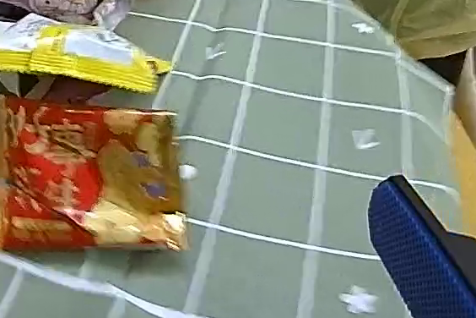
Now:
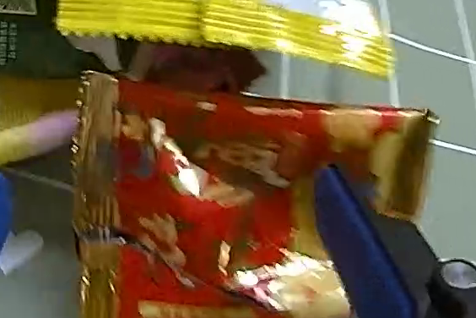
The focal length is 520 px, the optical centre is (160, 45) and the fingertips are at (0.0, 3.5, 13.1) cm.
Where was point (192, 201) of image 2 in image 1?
[38, 159]
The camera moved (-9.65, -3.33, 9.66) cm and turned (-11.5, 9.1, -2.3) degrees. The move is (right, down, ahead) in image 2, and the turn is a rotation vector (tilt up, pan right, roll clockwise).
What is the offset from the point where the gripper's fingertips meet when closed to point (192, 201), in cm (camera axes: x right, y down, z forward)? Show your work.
Same point in image 1: (38, 159)
Lens distortion: small
Corrected for the turn = (38, 159) rotated by (11.5, -9.1, 2.3) degrees = (-52, 49)
Parallax in x = -52 - 192 = -244 px
Pixels from centre = -52 - 160 = -212 px
Depth = (focal length * move right - pixels from centre * move ahead) / parallax = (520 * (-9.65) - (-212) * 9.66) / (-244) = (-5018 - (-2047.92)) / (-244) = -2970.08 / (-244) = 12.2 cm
Right of the camera = (x - centre x) * depth / focal length = (192 - 160) * 12.2 / 520 = 0.8 cm
Down from the camera = (y - centre y) * depth / focal length = (201 - 45) * 12.2 / 520 = 3.7 cm
From the fingertips = (right, down, depth) - fingertips = (0.8, 3.7, 12.2) - (0.0, 3.5, 13.1) = (0.8, 0.2, -0.9) cm
Would closing now pinch that exact spot? yes
